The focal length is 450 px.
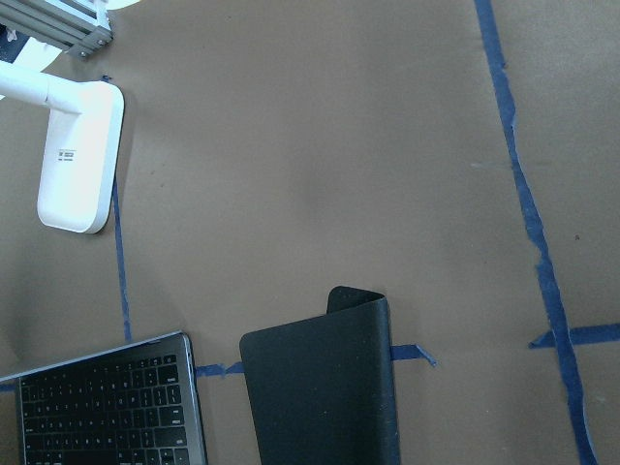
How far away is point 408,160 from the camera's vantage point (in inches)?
12.91

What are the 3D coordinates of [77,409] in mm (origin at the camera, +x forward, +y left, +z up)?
(484, 254, -193)

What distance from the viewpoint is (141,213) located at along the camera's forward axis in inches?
18.47

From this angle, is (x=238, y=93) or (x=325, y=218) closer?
(x=325, y=218)

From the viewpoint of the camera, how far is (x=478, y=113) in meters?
0.306

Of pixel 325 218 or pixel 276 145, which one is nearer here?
pixel 325 218

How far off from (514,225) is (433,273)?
0.062 m

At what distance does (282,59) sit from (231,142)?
0.087 metres

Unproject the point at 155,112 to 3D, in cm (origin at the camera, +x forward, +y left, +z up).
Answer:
(47.0, 16.3, 12.4)

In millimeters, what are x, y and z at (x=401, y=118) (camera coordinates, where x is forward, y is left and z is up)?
(333, -67, 83)

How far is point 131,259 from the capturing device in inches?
18.62

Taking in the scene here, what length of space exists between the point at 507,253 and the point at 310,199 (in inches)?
6.09

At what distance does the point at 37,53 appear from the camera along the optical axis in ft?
1.955

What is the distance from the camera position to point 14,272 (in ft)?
1.924

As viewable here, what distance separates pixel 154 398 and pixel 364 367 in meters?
0.224

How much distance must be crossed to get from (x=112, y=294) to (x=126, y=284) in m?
0.024

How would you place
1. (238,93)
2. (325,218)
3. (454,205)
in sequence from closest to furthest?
(454,205) < (325,218) < (238,93)

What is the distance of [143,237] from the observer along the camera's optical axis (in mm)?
466

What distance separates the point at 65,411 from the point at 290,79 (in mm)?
431

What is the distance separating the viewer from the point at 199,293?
42.1 cm

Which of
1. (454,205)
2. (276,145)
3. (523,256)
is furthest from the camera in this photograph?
(276,145)

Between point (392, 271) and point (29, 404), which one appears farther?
point (29, 404)

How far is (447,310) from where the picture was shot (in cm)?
30.6
